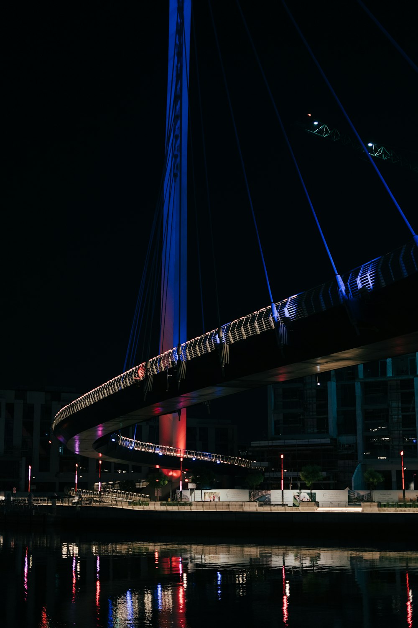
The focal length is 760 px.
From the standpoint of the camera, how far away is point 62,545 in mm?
38562

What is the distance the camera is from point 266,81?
3189 cm

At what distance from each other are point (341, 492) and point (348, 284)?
2880cm

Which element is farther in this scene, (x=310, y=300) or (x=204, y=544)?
(x=204, y=544)

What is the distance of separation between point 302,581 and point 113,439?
2067 inches

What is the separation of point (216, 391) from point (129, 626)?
2642cm

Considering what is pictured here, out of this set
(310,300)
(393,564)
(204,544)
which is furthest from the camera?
(204,544)

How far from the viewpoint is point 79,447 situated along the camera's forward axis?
248 ft

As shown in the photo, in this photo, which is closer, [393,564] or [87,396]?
[393,564]

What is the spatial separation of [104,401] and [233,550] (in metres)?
23.4

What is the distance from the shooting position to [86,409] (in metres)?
58.5

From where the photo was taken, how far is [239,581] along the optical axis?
23.3 meters

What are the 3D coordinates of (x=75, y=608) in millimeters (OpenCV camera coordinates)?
(-3333, 7305, 18875)

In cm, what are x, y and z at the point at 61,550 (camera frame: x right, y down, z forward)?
(-688, 1101, 3534)

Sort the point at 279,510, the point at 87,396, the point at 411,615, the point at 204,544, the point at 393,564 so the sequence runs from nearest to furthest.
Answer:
the point at 411,615 → the point at 393,564 → the point at 204,544 → the point at 279,510 → the point at 87,396

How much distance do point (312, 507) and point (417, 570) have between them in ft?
70.6

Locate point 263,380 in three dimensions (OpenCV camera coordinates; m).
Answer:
(2.81, 3.41, 38.78)

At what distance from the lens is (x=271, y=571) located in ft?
82.4

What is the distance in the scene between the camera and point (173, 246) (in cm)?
6175

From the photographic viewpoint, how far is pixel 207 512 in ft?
146

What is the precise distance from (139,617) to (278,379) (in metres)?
21.8

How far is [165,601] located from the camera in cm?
1964
